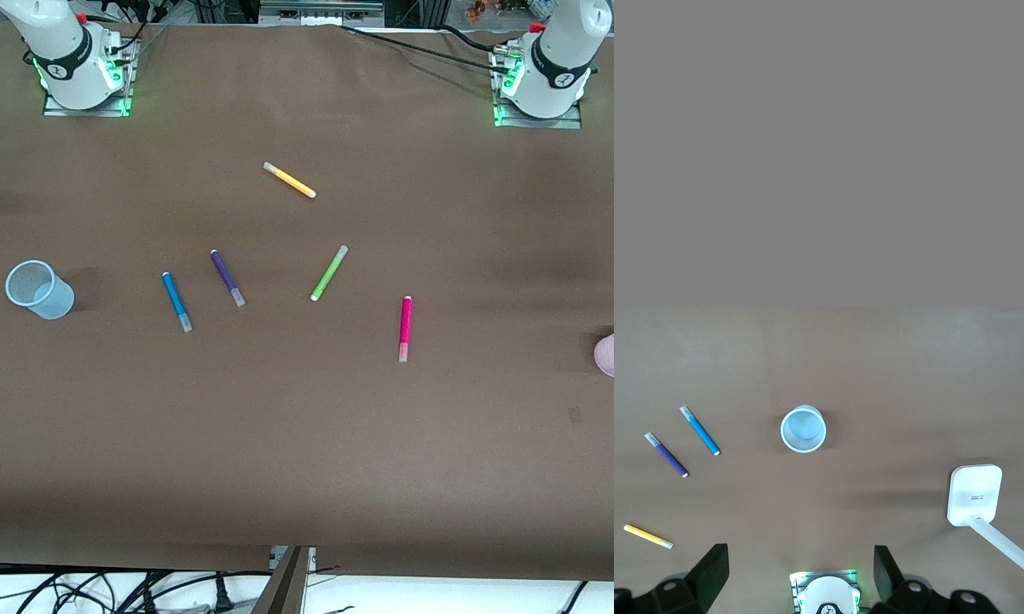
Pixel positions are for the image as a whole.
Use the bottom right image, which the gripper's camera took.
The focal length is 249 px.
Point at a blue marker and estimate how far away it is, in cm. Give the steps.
Pixel: (699, 430)
Opposite edges: (682, 406), (718, 454)
Size in the image = √((718 - 682)² + (454 - 406)²) = 60 px
Real size ≈ 13.4 cm
Distance from the camera = focal length · real size / size in the image = 249 · 13.4 / 60 = 55.6 cm
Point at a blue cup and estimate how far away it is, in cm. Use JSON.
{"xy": [803, 428], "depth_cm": 58.0}
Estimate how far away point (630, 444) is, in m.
0.602
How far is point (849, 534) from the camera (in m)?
0.681
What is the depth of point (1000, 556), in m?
0.702
